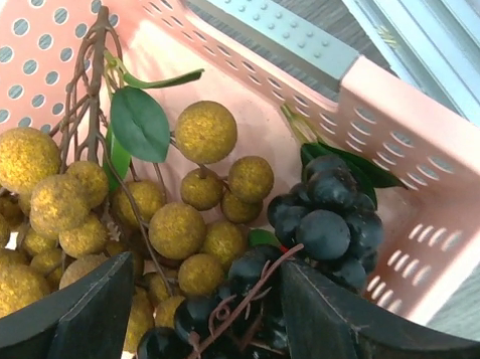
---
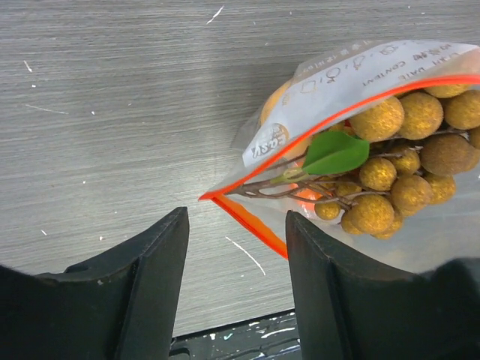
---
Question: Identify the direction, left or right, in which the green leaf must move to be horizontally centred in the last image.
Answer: left

